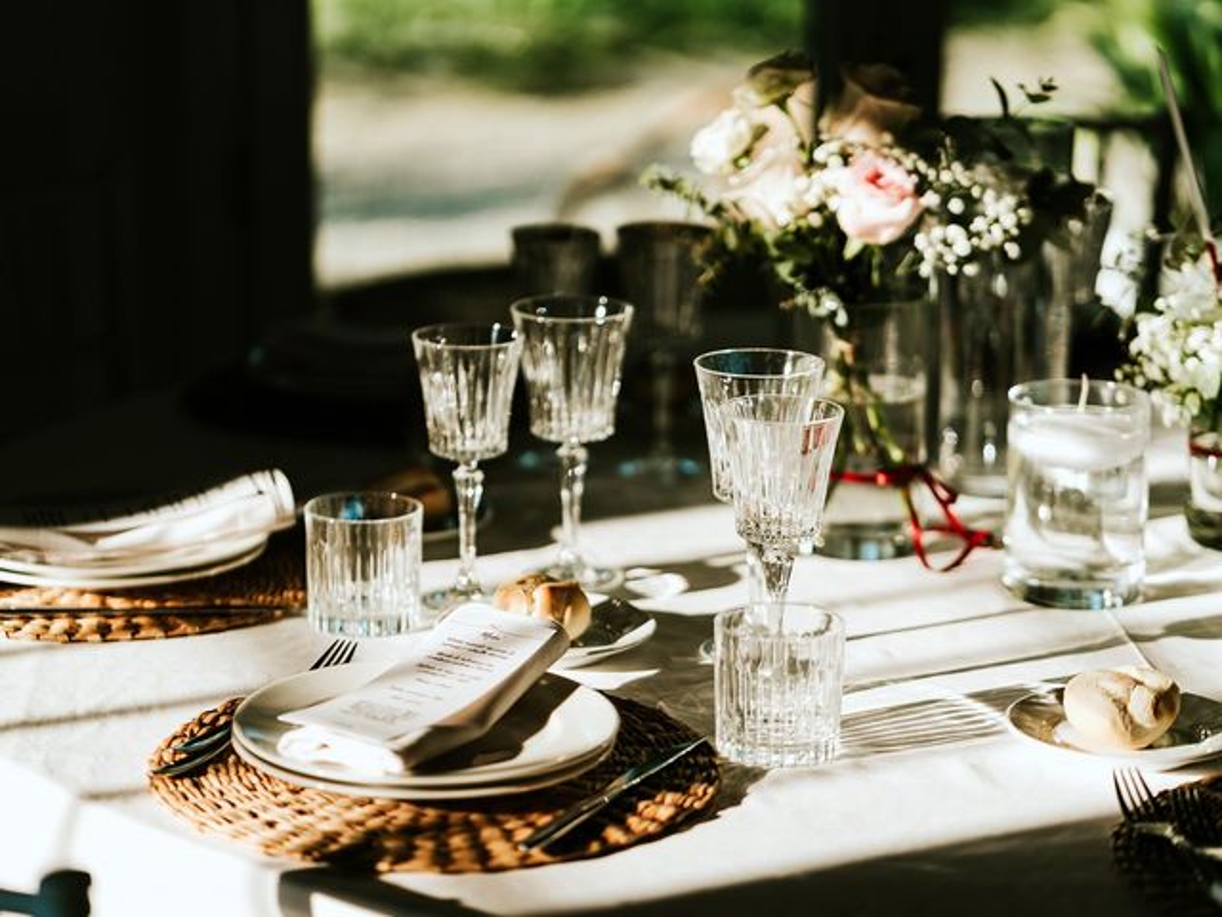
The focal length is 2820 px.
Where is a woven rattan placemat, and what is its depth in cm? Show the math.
Pixel: (440, 824)
Opposite edges: (180, 816), (715, 793)
Size in the image = √((715 − 180)² + (816 − 793)²) = 535 px
Physical size ≈ 32.0 cm
Depth = focal length × physical size ÷ size in the image = 2820 × 32.0 ÷ 535 = 168.7 cm
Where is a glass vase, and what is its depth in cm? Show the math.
Pixel: (873, 423)
Opposite edges: (867, 558), (877, 302)
Size in the image = √((877 − 867)² + (558 − 302)²) = 256 px
Physical size ≈ 20.3 cm
Depth = focal length × physical size ÷ size in the image = 2820 × 20.3 ÷ 256 = 223.6 cm
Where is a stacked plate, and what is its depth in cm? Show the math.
Pixel: (463, 772)
Opposite edges: (233, 738), (611, 746)
Size in the image = √((611 − 233)² + (746 − 738)²) = 378 px
Physical size ≈ 23.4 cm
Depth = focal length × physical size ÷ size in the image = 2820 × 23.4 ÷ 378 = 174.6 cm
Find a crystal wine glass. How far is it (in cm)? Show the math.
Pixel: (747, 383)
Opposite edges: (709, 661), (758, 348)
Size in the image = √((758 − 709)² + (661 − 348)²) = 317 px
Physical size ≈ 21.9 cm
Depth = focal length × physical size ÷ size in the image = 2820 × 21.9 ÷ 317 = 194.8 cm
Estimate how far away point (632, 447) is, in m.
2.56
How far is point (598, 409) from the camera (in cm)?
212.6
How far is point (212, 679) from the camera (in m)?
1.94
